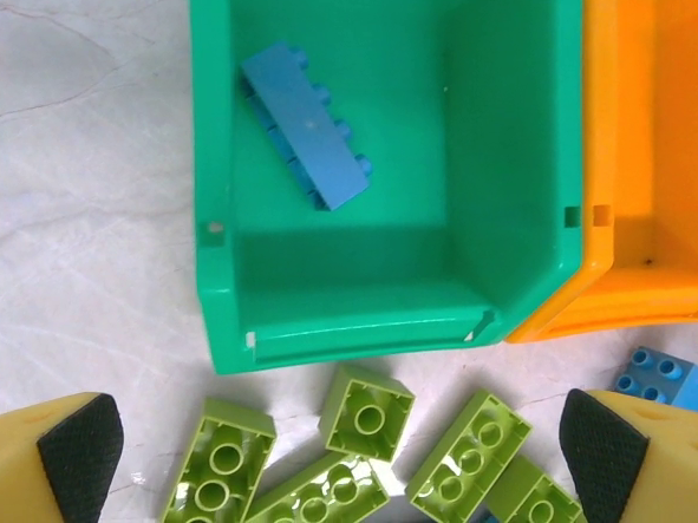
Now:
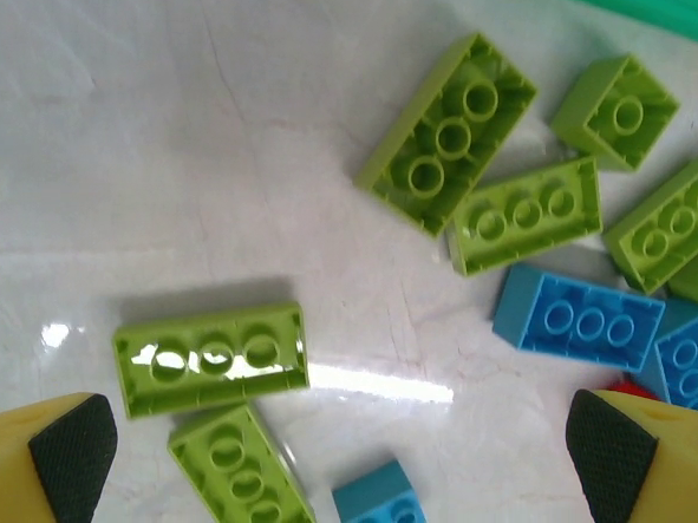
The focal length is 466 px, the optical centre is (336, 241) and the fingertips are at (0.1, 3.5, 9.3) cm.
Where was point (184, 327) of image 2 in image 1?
out of view
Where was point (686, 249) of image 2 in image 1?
[484, 482]
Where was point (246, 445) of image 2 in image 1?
out of view
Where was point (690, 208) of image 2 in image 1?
[475, 448]
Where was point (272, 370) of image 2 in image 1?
out of view
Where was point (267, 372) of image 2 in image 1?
out of view
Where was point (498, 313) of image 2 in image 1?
out of view
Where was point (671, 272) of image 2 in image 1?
[474, 507]
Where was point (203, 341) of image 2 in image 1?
out of view
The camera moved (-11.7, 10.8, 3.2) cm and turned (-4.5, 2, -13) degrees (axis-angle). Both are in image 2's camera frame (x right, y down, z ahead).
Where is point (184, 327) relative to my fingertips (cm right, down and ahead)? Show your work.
Match in image 1: out of view, so can't triangulate
Depth by eye ≈ 15.9 cm
Right of the camera = (x − centre x) × depth / focal length = (184 − 336) × 15.9 / 466 = -5.2 cm
Down from the camera = (y − centre y) × depth / focal length = (327 − 241) × 15.9 / 466 = 2.9 cm
Offset = (right, down, depth) − fingertips = (-5.2, 2.9, 15.9) − (0.1, 3.5, 9.3) = (-5.3, -0.6, 6.6) cm
Between the fingers? no
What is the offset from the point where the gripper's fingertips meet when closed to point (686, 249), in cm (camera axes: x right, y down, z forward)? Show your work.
Match in image 1: (484, 482)
Lens distortion: small
Corrected for the turn = (484, 482) rotated by (4.5, -2, 13) degrees = (410, 460)
Shift in x = 410 − 686 = -276 px
Pixels from centre = 410 − 336 = 74 px
Depth = (focal length × move right − pixels from centre × move ahead) / shift = (466 × (-11.7) − 74 × 3.2) / (-276) = (-5452.2 − 236.8) / (-276) = -5689 / (-276) = 20.6 cm
Right of the camera ≈ 15.7 cm
Down from the camera ≈ 0.4 cm
Offset = (right, down, depth) − fingertips = (15.7, 0.4, 20.6) − (0.1, 3.5, 9.3) = (15.6, -3.1, 11.3) cm
Between the fingers? no
